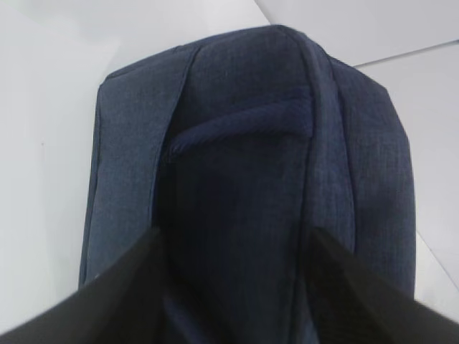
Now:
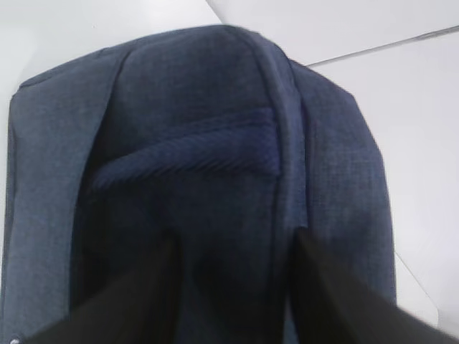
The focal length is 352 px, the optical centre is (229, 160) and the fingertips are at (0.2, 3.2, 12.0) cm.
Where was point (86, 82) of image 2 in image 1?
[165, 71]
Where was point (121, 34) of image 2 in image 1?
[183, 35]
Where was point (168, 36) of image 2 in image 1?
[232, 35]
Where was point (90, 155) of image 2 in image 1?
[169, 126]
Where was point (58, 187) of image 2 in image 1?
[141, 152]
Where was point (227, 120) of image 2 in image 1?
[275, 96]
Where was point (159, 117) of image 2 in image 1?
[222, 97]
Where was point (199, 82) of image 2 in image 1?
[255, 68]
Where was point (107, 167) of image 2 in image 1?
[181, 135]
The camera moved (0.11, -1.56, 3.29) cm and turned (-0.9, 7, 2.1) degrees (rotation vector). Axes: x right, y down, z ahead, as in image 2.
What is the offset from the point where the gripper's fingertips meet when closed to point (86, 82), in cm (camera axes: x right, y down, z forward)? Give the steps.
Match in image 1: (165, 71)
Lens distortion: small
Corrected for the turn = (165, 71) rotated by (0.9, -7, -2.1) degrees = (115, 66)
Shift in x = 115 - 86 = 29 px
Pixels from centre = 115 - 229 = -114 px
Depth = (focal length * move right - pixels from centre * move ahead) / shift = (352 * 0.11 - (-114) * 3.29) / 29 = (38.72 - (-375.06)) / 29 = 413.78 / 29 = 14.3 cm
Right of the camera = (x - centre x) * depth / focal length = (86 - 229) * 14.3 / 352 = -5.8 cm
Down from the camera = (y - centre y) * depth / focal length = (82 - 160) * 14.3 / 352 = -3.2 cm
Offset = (right, down, depth) - fingertips = (-5.8, -3.2, 14.3) - (0.2, 3.2, 12.0) = (-6.0, -6.4, 2.3) cm
Between the fingers? no
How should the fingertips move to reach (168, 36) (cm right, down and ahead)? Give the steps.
Match in image 1: (232, 35)
Lens distortion: small, but the shift is too small to rely on once the turn is undone
Depth ≈ 12.9 cm
Right of the camera = (x - centre x) * depth / focal length = (168 - 229) * 12.9 / 352 = -2.2 cm
Down from the camera = (y - centre y) * depth / focal length = (36 - 160) * 12.9 / 352 = -4.5 cm
Offset = (right, down, depth) - fingertips = (-2.2, -4.5, 12.9) - (0.2, 3.2, 12.0) = (-2.4, -7.7, 0.9) cm
Between the fingers? no
